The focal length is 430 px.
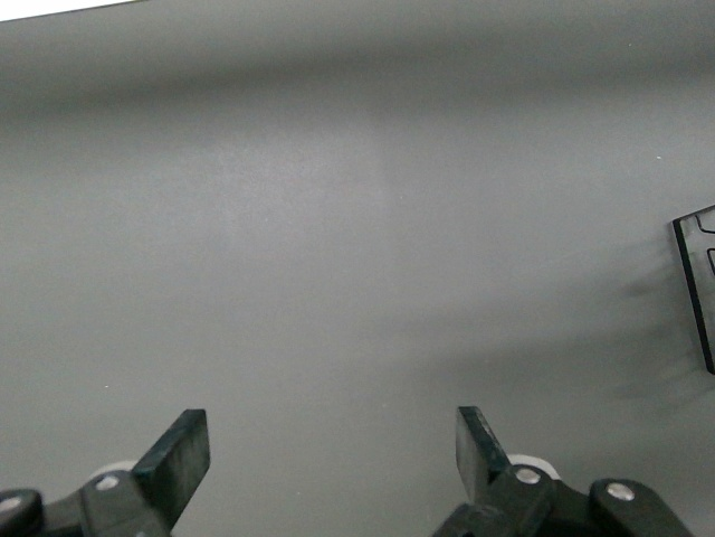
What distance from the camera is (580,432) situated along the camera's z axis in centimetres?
61.9

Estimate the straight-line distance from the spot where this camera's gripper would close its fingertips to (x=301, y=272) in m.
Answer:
0.449

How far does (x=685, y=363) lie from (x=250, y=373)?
0.617m

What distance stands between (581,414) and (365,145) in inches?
19.14

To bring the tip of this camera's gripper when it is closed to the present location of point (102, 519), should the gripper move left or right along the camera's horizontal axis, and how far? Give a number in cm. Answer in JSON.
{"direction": "left", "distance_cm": 4.6}

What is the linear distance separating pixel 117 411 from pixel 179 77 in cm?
48.0

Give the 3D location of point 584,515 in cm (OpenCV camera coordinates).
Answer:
(5.2, 5.6, 9.9)

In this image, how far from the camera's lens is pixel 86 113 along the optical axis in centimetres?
58.3

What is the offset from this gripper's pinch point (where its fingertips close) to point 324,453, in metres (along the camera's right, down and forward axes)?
(-0.043, 0.201, 0.467)

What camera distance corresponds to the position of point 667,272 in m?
0.593

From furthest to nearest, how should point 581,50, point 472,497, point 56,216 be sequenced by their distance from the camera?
point 56,216 > point 581,50 > point 472,497

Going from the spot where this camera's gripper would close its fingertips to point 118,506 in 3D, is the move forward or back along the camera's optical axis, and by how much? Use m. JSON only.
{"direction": "back", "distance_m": 0.065}

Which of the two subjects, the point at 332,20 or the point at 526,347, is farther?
the point at 526,347

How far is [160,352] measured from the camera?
2.031 ft

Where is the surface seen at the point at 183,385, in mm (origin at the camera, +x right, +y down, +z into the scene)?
(-256, 162, 624)

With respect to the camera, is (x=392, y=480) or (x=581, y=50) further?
(x=392, y=480)

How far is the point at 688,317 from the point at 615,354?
11.3cm

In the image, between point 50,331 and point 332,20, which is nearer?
point 332,20

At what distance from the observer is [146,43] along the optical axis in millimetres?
571

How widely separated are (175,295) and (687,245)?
71.2cm

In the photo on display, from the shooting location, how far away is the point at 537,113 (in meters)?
0.573

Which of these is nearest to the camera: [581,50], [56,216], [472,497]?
[472,497]

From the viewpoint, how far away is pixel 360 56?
56.9 centimetres

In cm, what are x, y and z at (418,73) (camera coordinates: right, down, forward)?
(7.6, -26.4, 57.0)

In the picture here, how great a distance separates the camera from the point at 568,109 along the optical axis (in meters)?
0.571

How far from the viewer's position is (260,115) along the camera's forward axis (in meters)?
0.580

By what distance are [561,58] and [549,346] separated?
1.269 ft
